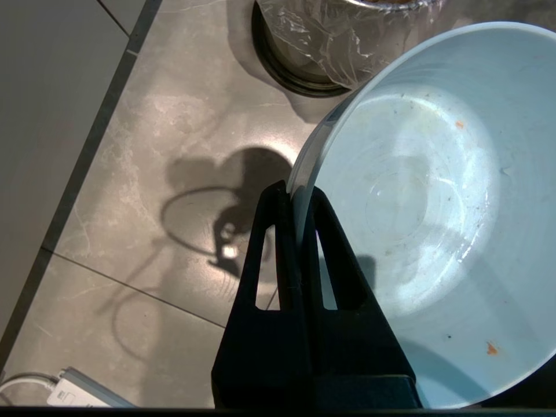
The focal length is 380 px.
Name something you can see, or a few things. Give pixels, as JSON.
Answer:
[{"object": "white power strip", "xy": [80, 397]}, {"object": "dish", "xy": [462, 208]}]

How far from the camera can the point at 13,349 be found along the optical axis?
0.630m

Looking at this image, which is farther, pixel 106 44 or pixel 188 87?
pixel 188 87

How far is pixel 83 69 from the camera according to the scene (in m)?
0.427

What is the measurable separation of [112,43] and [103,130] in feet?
0.608

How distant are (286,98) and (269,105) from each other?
32mm

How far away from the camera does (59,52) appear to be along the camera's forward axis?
1.205 ft

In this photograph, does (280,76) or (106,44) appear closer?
(106,44)

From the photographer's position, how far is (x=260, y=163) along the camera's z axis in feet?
2.128

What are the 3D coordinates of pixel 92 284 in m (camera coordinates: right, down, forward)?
(-0.325, 0.133, 0.636)

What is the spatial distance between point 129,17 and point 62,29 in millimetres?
145

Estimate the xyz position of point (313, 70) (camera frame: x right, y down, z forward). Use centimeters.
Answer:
(5.4, -21.7, 60.1)

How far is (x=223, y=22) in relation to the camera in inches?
24.68

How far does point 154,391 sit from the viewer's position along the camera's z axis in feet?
2.158

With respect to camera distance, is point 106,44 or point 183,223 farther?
point 183,223

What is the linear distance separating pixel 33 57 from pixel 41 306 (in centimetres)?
46.9

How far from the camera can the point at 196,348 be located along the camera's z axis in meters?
0.663

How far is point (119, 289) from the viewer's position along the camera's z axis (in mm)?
642
